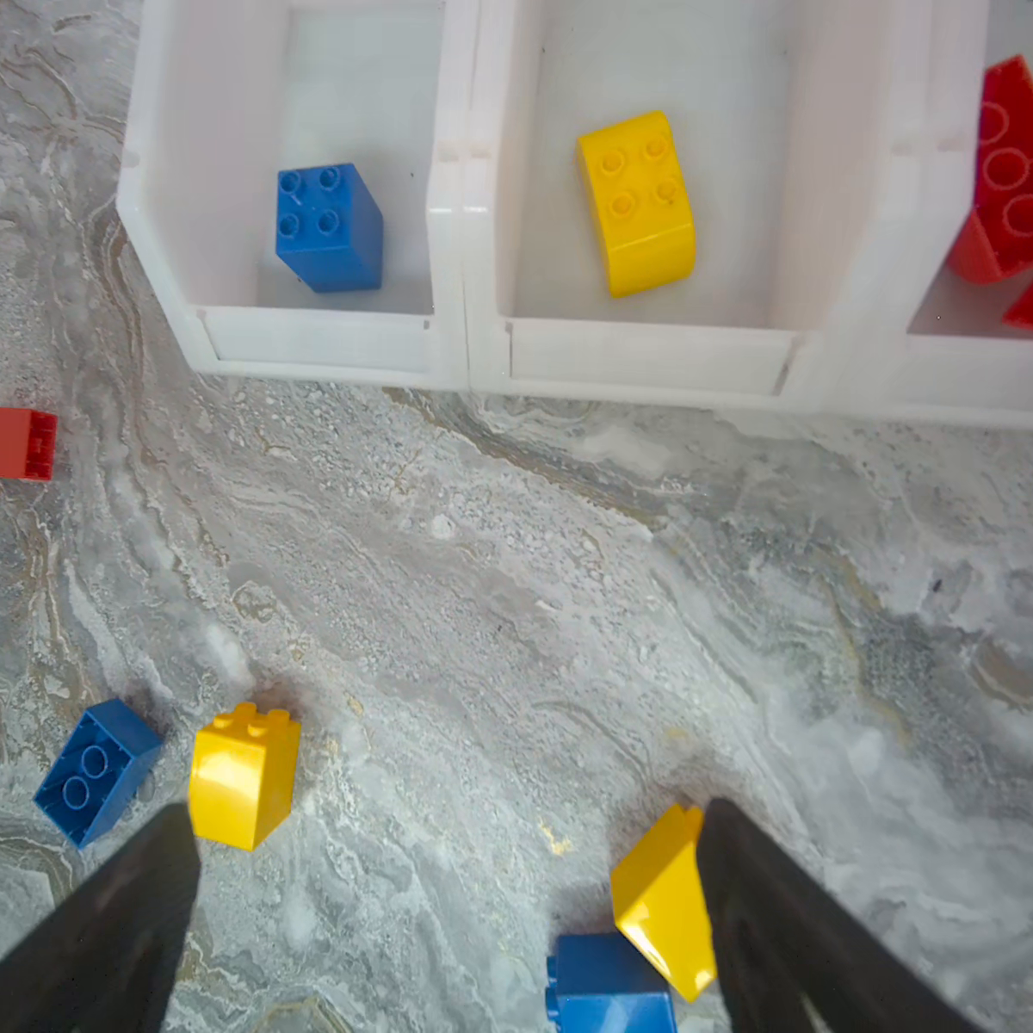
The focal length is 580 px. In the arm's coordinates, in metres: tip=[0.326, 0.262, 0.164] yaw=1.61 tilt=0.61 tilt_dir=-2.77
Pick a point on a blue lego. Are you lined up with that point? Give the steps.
Blue lego: pixel (328, 229)
Where the gripper would land, going straight down: (515, 672)
Gap right in the image ≈ -0.064 m
Gap up in the image ≈ 0.161 m
Image right, in the arm's axes = (cos(yaw), sin(yaw)) = (cos(1.61), sin(1.61)) = (-0.039, 0.999)
Image up, in the arm's axes = (-sin(yaw), cos(yaw)) = (-0.999, -0.039)
Move = gap right × image right + gap up × image up = -0.064 × (-0.039, 0.999) + 0.161 × (-0.999, -0.039) = (-0.158, -0.070) m
New position = tip + move = (0.326, 0.262) + (-0.158, -0.070) = (0.168, 0.192) m
Distance to move = √((-0.158)² + (-0.070)²) = 0.173 m
Lined up (within 0.02 m)? 0.173 ≥ 0.02, so no
